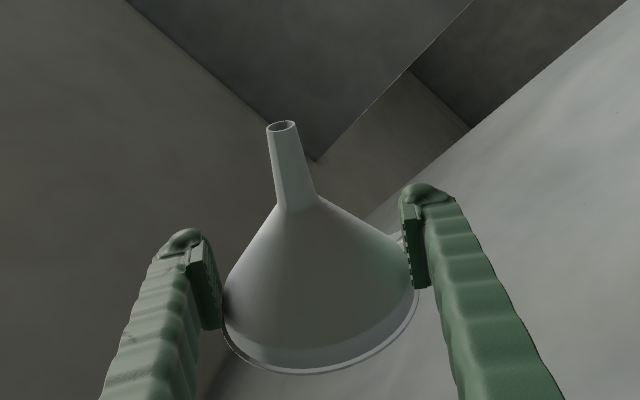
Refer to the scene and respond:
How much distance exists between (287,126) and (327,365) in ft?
0.326

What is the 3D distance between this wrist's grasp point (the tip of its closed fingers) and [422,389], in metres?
0.650

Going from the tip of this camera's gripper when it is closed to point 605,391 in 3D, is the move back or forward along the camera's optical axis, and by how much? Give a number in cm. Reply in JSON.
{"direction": "forward", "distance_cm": 28.7}

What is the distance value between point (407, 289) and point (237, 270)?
79 millimetres

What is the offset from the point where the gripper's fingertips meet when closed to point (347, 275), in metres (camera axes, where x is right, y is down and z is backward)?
(0.017, 0.008, 0.039)

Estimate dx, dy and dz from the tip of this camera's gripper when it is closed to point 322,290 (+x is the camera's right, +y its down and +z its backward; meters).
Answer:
(0.007, 0.014, 0.042)

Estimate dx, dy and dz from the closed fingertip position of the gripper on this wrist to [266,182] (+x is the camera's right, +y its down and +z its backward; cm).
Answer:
(-32.1, -13.0, -260.5)

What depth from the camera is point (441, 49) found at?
5.675m

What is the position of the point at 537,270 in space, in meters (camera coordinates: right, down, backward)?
(0.351, 0.114, -0.752)

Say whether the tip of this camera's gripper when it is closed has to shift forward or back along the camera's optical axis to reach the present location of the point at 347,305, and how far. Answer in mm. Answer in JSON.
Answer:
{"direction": "back", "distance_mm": 43}

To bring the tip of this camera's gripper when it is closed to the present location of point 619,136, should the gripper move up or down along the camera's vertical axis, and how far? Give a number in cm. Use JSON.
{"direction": "up", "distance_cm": 13.5}

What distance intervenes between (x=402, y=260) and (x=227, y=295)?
8.3cm

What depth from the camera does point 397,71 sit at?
2.800m

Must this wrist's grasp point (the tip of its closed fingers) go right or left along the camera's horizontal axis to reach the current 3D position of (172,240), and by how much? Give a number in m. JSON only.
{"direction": "left", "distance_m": 0.064}

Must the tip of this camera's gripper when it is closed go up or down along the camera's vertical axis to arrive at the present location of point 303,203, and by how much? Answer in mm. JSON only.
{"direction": "up", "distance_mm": 22}

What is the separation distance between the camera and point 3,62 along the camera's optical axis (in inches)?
85.01

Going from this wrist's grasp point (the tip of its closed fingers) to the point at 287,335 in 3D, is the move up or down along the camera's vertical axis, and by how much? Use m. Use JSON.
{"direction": "down", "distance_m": 0.031}

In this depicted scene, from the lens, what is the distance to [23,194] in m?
1.850

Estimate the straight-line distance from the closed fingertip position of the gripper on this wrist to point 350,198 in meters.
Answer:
3.093

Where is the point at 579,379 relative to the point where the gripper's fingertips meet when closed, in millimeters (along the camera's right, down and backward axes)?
(316, 191, -324)
